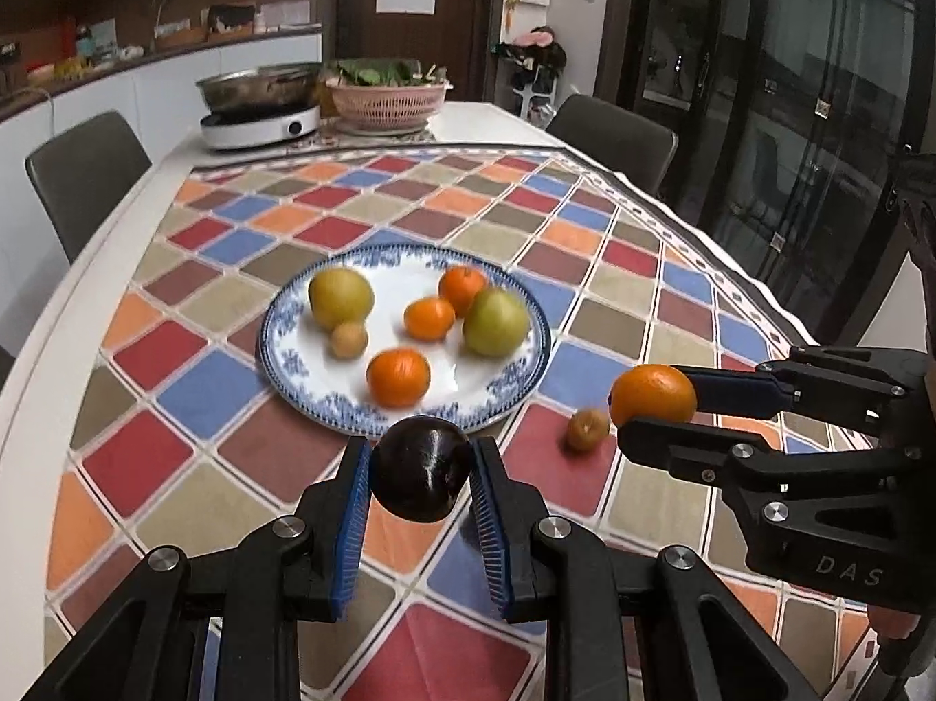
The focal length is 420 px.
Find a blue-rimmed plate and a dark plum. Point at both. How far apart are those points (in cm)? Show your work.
Blue-rimmed plate: pixel (301, 383), depth ≈ 26.8 cm
Dark plum: pixel (423, 467), depth ≈ 10.6 cm
Difference in the image plane ≈ 7.9 cm
Depth difference = 26.8 - 10.6 = 16.2 cm
Straight-line distance = sqrt(difference in the image plane^2 + depth difference^2) = sqrt(7.9^2 + 16.2^2) = 18.0 cm
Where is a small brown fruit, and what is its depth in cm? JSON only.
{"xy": [587, 428], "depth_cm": 23.6}
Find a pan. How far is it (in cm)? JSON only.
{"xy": [260, 104], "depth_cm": 64.4}
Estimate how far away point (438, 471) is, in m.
0.107
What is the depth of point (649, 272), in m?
0.422
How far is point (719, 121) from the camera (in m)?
1.134
